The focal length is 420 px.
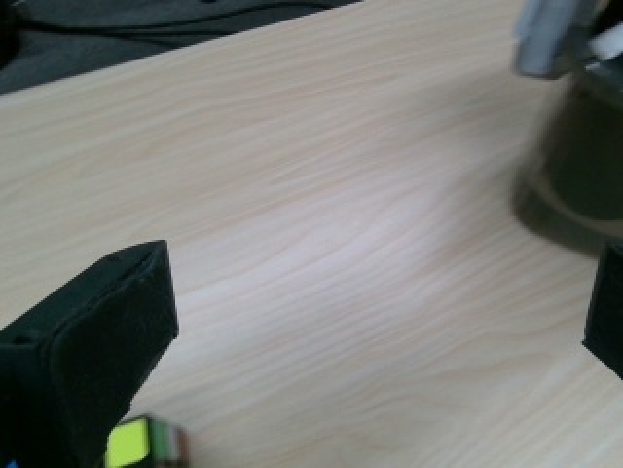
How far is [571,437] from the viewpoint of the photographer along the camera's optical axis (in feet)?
0.690

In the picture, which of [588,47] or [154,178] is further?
[154,178]

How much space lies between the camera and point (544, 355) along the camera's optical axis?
0.763 ft

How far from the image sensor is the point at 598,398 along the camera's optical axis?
21.9 cm

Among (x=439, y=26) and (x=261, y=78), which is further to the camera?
(x=439, y=26)

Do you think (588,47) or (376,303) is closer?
(588,47)

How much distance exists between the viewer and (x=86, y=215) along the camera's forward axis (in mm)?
295

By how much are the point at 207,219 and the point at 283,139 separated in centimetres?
8.7

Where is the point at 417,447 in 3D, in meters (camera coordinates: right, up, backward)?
(0.055, -0.109, -0.212)

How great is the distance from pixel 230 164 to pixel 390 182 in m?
0.117

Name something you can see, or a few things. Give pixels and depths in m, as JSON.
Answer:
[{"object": "cube", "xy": [145, 443], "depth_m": 0.168}]

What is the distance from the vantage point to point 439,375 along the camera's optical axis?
0.754ft

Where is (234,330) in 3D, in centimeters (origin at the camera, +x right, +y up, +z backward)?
(-4.4, -5.6, -24.9)

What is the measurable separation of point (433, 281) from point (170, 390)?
6.44 inches

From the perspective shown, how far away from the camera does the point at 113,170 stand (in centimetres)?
31.5

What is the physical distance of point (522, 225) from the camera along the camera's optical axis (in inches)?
10.94

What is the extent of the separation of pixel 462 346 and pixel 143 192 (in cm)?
23.4

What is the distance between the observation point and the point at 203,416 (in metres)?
0.226
